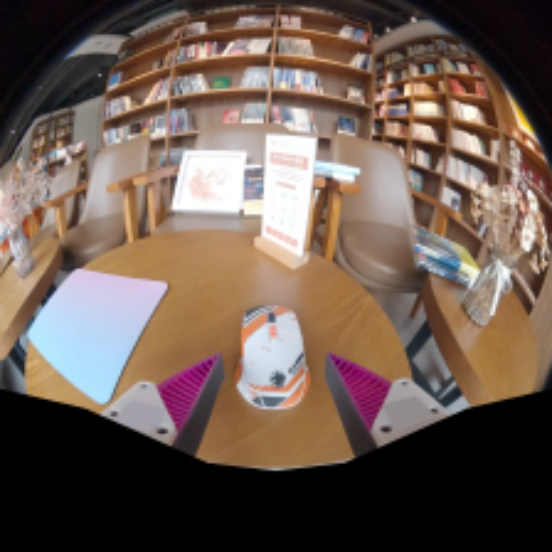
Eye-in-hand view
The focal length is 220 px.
> Is the white mouse at column 272, row 356 or is the upright sign card at column 289, row 198 the farther one from the camera?
A: the white mouse
B: the upright sign card
B: the upright sign card
> Does the spot at pixel column 245, row 129 appear closer to the camera than the spot at pixel column 296, row 158 in this picture?
A: Yes
B: No
B: No
> which is nearer, the light blue mouse mat at column 97, row 328 or the round wooden table at column 223, row 272
A: the round wooden table
B: the light blue mouse mat
B: the light blue mouse mat
> Camera-to-spot at pixel column 314, row 395 range?
A: 187 millimeters
B: 370 millimeters
A: 187 millimeters
> Which has more distance from the camera: the spot at pixel column 368, row 247 or the spot at pixel column 304, row 395?
A: the spot at pixel column 368, row 247
B: the spot at pixel column 304, row 395
A: the spot at pixel column 368, row 247
> Please report the distance between the lens and the spot at pixel column 417, row 393.
A: 163 millimeters
B: 38 millimeters
C: 79 millimeters
C: 79 millimeters
> the depth at the spot at pixel column 190, row 158?
A: 545 millimeters
B: 780 millimeters
B: 780 millimeters
